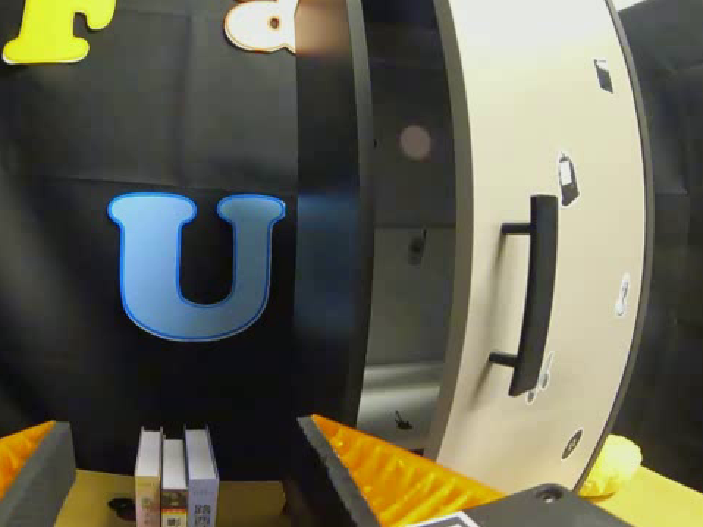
(1) Estimate the distance between the camera and the point at column 62, row 194. No need to be exact.
Solution: 690 millimeters
(2) Report the depth value at the point at column 363, row 222. No need to be exact.
Solution: 405 millimeters
(3) Tell me the distance from the camera to the point at column 43, row 74. No need to be exact.
Solution: 655 millimeters
